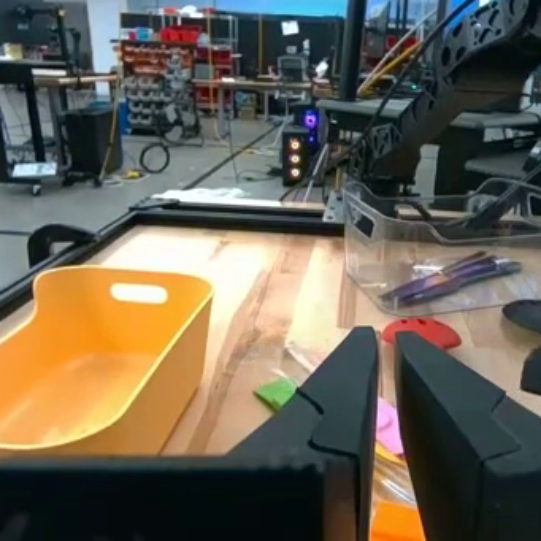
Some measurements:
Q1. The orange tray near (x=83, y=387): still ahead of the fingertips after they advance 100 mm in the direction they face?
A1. Yes

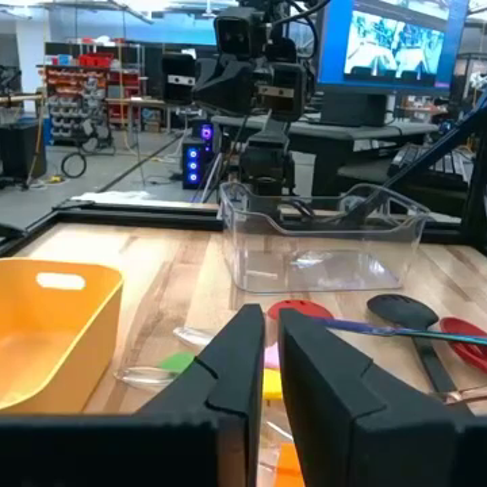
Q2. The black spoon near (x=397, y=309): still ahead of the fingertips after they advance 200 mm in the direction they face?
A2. Yes

